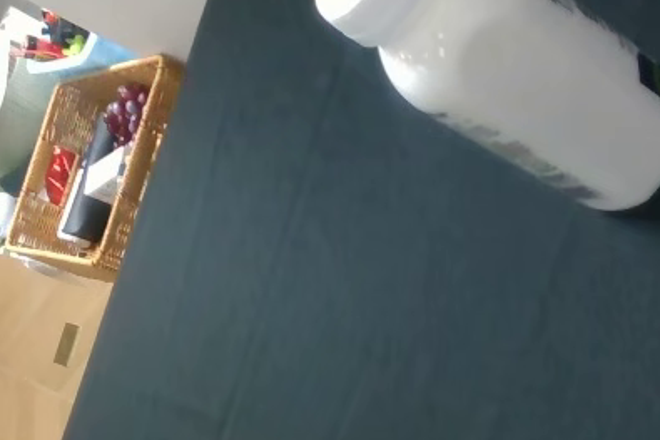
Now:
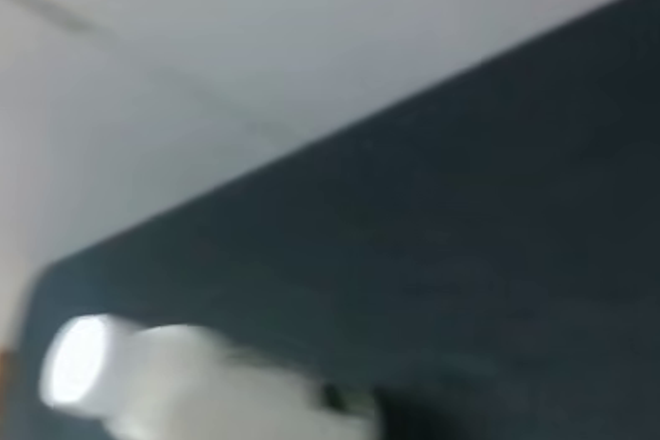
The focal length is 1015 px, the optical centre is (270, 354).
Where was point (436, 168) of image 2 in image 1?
out of view
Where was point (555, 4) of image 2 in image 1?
out of view
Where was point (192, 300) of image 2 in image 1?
out of view
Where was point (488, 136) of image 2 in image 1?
out of view
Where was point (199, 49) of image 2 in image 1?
out of view
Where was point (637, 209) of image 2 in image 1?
out of view
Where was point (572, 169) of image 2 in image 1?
out of view
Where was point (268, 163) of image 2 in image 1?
out of view
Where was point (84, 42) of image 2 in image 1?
out of view
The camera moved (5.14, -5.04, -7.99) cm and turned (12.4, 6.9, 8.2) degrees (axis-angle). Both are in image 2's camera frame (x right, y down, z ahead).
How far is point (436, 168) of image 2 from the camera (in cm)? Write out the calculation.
Match in image 1: out of view, so can't triangulate
Depth by eye ≈ 52.9 cm
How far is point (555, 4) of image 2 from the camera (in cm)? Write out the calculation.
Match in image 1: out of view, so can't triangulate
Depth by eye ≈ 48.8 cm
